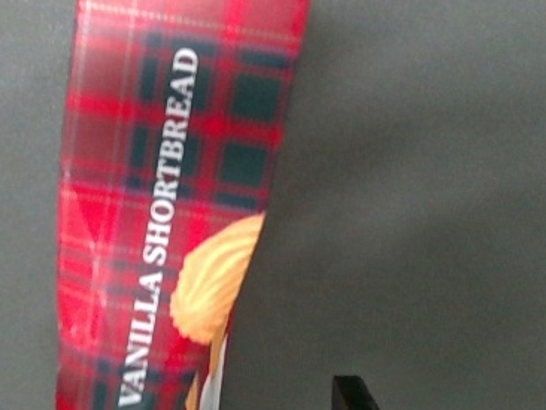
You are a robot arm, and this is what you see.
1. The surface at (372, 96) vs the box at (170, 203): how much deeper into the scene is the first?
approximately 10.1 cm
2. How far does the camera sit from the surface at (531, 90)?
approximately 20.8 cm
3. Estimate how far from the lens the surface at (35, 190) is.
approximately 20.2 cm
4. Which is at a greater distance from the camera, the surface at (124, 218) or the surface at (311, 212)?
the surface at (311, 212)
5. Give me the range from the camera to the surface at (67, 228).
approximately 10.3 cm
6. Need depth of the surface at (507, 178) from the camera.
approximately 21.6 cm
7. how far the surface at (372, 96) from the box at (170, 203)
approximately 12.0 cm
